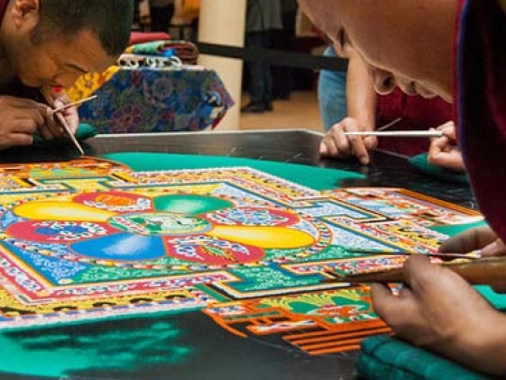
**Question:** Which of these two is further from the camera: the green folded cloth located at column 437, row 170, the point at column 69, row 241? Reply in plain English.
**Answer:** Of the green folded cloth located at column 437, row 170 and the point at column 69, row 241, the more remote from the camera is the green folded cloth located at column 437, row 170.

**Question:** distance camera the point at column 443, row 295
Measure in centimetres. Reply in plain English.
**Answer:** The estimated depth of the point at column 443, row 295 from the camera is 263.6 centimetres.

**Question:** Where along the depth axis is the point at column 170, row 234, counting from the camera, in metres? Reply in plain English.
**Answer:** Measured from the camera, the point at column 170, row 234 is 3.349 metres away.

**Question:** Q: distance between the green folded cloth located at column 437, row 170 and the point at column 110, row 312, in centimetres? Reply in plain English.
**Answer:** In the real scene, the green folded cloth located at column 437, row 170 and the point at column 110, row 312 are separated by 155.0 centimetres, point to point.

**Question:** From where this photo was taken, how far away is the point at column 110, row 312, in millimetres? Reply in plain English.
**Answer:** In this image, the depth of the point at column 110, row 312 is roughly 2857 millimetres.

